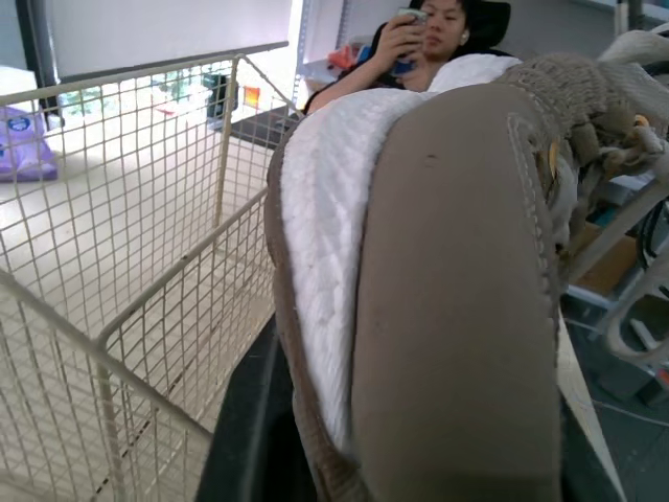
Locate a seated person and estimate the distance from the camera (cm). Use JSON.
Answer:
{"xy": [417, 30], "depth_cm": 92.3}

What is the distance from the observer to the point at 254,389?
0.061 metres

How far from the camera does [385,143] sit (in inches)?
2.78

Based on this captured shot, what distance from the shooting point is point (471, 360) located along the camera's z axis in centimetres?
5.5

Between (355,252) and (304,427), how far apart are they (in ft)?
0.091

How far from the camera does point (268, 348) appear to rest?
0.219 feet

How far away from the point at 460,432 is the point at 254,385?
30 millimetres

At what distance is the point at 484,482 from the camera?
0.047 meters

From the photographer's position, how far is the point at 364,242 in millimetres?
65

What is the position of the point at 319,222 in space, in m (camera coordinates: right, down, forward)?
(-0.003, -0.004, 0.065)

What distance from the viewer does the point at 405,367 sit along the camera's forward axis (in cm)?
6.0

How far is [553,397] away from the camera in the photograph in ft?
0.173

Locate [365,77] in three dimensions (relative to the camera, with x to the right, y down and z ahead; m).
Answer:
(0.059, -0.405, 0.980)
